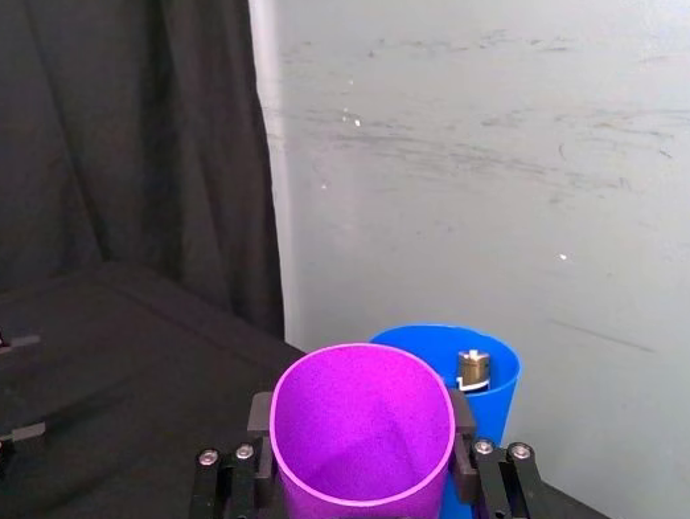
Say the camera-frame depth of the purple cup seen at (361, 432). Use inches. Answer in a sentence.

From where the picture was taken, the purple cup seen at (361, 432) is about 7 in away.

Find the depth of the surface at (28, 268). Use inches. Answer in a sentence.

Seen from the camera, the surface at (28, 268) lies at a depth of 30 in.

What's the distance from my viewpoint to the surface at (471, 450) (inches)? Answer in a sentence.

The camera is separated from the surface at (471, 450) by 6 in.

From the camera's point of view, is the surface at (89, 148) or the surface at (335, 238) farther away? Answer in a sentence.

Ranking the surface at (335, 238) and the surface at (89, 148) by depth, the farther comes out as the surface at (335, 238).

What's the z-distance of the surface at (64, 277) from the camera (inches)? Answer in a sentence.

The camera is separated from the surface at (64, 277) by 30 in.

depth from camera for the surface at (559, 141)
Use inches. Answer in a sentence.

The camera sees the surface at (559, 141) at a depth of 23 in.

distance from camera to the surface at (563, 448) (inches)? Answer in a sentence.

The surface at (563, 448) has a depth from the camera of 29 in.

